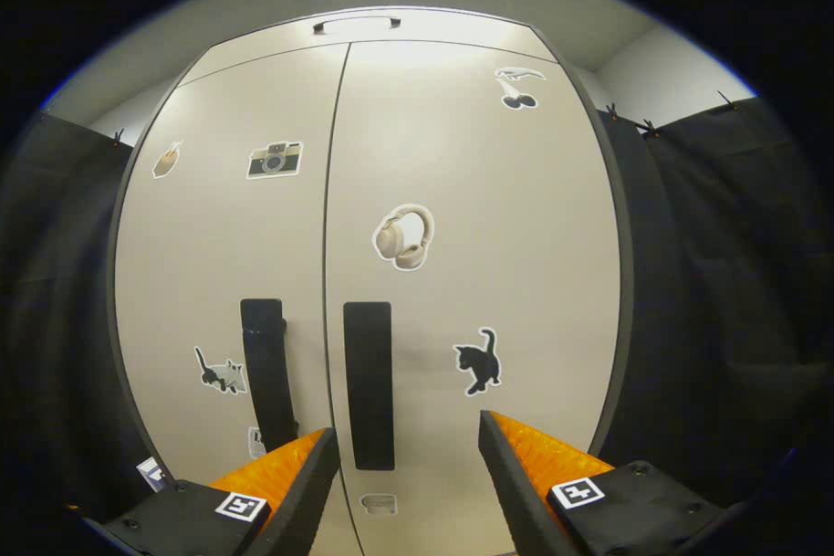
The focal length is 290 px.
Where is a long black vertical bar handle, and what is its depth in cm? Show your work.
Pixel: (370, 384)
Opposite edges: (347, 386), (393, 385)
Apparent size = sqrt((393 - 347)^2 + (386 - 385)^2) = 46 px
Actual size ≈ 3.1 cm
Depth = focal length * actual size / apparent size = 290 * 3.1 / 46 = 19.5 cm
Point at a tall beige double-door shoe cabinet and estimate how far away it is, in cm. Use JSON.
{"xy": [380, 267], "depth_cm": 21.9}
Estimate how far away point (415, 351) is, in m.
0.224
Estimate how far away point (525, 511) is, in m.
0.064
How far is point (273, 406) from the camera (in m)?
0.194
